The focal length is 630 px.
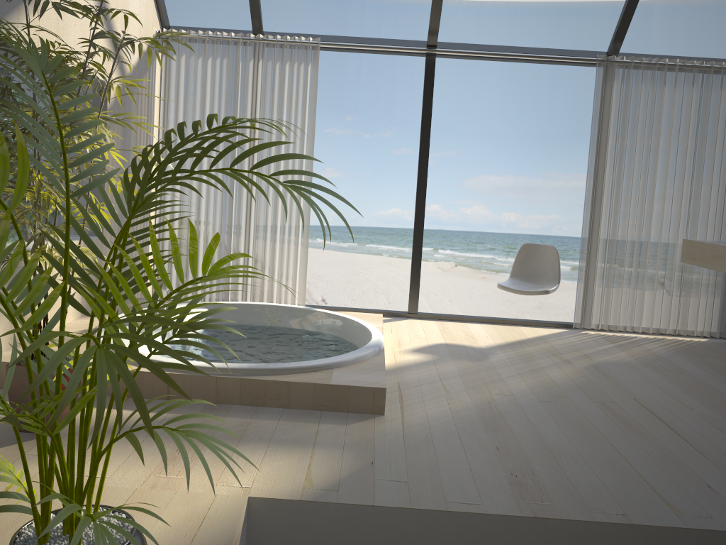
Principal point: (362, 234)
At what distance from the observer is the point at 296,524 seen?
200cm

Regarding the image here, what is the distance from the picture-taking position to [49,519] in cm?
129

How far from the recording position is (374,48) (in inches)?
185

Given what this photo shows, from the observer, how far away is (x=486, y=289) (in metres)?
15.1

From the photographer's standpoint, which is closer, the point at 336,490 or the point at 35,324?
the point at 35,324

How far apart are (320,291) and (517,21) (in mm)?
7862

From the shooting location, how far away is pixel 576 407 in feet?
10.1

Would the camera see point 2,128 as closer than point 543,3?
Yes

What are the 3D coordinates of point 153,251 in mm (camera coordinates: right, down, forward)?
(-380, 30, 1139)

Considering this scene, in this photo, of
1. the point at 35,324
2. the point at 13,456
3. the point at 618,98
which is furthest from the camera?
the point at 618,98

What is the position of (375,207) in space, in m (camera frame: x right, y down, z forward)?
(0.30, -0.66, 15.17)

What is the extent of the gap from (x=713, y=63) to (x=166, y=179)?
4.67 m

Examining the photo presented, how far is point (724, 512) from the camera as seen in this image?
6.88 ft

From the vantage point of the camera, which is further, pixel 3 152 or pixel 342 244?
pixel 342 244

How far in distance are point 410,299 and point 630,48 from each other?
11683 millimetres

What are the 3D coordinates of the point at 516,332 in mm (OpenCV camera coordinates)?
(1148, 730, 4694)

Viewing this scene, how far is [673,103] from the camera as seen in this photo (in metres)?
4.67

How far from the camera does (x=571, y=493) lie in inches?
85.2

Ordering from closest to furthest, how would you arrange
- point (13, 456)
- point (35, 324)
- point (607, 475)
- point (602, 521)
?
point (35, 324), point (602, 521), point (13, 456), point (607, 475)

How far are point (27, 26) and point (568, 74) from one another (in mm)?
13788

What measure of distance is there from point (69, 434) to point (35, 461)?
1001 millimetres

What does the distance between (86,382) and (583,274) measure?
4.15 metres

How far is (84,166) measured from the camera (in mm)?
2432
